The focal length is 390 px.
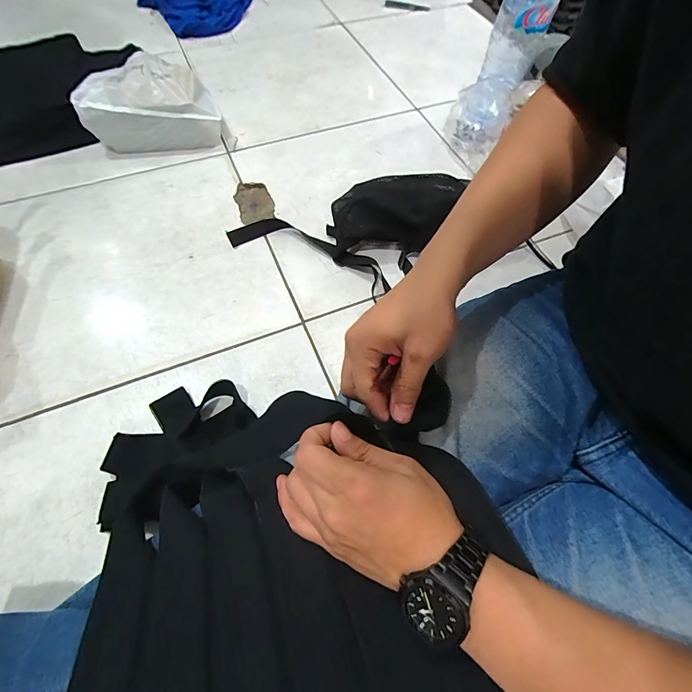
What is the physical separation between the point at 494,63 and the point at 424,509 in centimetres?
77.1

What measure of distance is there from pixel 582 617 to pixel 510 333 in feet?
0.68

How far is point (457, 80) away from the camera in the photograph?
0.85 m

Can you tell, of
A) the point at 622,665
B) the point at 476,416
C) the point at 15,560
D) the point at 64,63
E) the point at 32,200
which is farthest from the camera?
the point at 64,63

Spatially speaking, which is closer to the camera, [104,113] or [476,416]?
[476,416]

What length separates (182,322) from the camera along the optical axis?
52.4cm

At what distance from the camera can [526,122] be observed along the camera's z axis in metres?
0.33

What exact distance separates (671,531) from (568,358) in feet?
0.45

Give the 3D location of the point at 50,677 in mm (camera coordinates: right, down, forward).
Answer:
(-186, 209, 243)

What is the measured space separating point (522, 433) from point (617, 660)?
0.16 metres

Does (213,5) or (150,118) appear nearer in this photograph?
(150,118)

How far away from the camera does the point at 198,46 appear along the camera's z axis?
880 millimetres

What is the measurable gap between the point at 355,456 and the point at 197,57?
1005 millimetres

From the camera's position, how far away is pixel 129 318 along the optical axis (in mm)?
528

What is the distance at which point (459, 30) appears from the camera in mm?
993

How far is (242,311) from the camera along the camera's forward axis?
54.0 cm

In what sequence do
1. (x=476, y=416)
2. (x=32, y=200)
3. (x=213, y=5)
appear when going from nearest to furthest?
(x=476, y=416)
(x=32, y=200)
(x=213, y=5)

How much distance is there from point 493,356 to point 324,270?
315 mm

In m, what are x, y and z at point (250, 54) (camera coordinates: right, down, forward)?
(-0.220, -0.671, 0.888)

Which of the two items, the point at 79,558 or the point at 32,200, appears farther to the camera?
the point at 32,200

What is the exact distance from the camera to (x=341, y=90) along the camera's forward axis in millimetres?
810

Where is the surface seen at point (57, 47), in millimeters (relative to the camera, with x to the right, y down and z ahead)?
(-651, -672, 869)

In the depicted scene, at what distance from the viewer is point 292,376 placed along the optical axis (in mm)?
493
